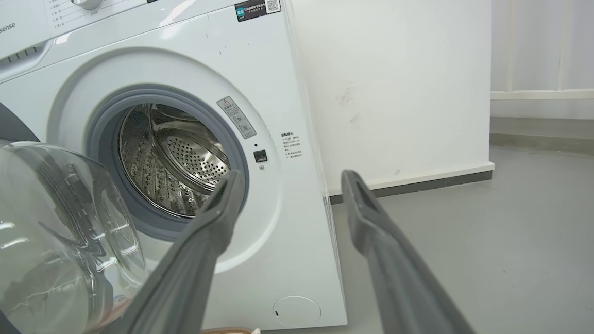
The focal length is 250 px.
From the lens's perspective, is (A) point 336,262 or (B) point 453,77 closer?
(A) point 336,262

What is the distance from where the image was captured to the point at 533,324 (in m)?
0.549

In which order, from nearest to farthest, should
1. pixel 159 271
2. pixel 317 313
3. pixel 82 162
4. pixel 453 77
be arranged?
pixel 159 271 < pixel 82 162 < pixel 317 313 < pixel 453 77

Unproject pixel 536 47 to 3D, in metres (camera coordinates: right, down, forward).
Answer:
(1.149, -0.575, 1.203)

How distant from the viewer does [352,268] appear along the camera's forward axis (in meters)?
0.804

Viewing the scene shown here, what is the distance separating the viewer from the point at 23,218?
0.246 meters

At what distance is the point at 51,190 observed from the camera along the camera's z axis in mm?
289

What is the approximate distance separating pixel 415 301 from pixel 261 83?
391 mm

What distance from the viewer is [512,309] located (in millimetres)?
591

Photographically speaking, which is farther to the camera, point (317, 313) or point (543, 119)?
point (543, 119)

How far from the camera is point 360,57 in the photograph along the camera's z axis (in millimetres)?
922

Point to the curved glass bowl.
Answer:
(46, 233)

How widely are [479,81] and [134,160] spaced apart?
3.983 feet

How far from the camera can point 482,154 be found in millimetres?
1049

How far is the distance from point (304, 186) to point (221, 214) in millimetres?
387

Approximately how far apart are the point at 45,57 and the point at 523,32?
1.793m

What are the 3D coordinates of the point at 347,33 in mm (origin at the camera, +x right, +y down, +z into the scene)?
(176, -471, 895)

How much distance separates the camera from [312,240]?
0.521 meters
